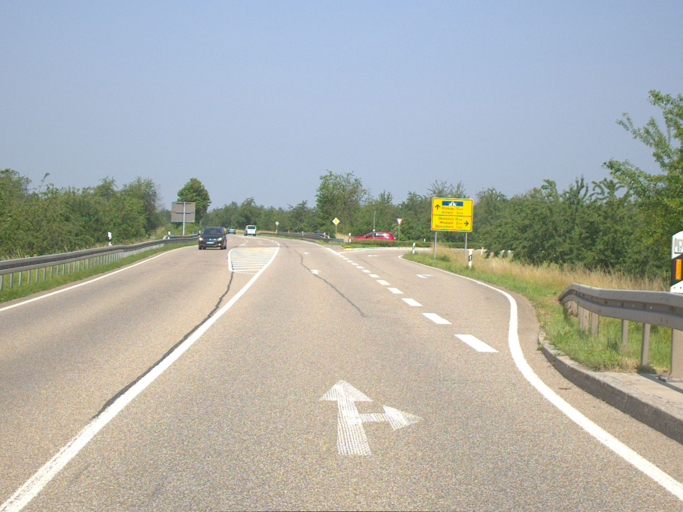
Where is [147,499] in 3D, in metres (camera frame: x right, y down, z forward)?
(-1.05, 1.31, 7.92)

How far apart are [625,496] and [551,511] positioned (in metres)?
0.64

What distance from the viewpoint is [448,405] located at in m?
12.4

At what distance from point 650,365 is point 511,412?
2.45 metres

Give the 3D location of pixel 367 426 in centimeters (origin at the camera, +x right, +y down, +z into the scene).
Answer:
(19, 126, 1088)

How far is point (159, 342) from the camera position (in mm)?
18020

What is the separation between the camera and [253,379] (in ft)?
46.2

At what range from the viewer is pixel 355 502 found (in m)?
8.01

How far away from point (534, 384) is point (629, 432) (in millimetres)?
3294

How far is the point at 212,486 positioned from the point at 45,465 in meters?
1.22

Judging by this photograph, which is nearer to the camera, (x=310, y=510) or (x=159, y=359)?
(x=310, y=510)

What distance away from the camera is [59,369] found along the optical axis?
14.9 m

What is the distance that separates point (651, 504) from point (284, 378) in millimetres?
6471

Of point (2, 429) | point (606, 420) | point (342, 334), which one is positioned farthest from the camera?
point (342, 334)

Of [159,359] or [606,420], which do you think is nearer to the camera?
[606,420]

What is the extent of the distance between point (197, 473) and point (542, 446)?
8.70ft

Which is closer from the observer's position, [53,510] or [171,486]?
[53,510]

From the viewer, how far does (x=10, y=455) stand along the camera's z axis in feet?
30.6

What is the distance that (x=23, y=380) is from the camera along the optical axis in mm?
13827

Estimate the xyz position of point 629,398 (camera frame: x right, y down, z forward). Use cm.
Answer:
(244, 120, 1242)

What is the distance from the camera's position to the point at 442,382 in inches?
558

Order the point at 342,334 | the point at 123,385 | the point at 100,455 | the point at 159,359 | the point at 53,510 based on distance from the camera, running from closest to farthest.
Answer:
the point at 53,510 < the point at 100,455 < the point at 123,385 < the point at 159,359 < the point at 342,334

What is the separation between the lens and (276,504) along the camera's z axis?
7.88m
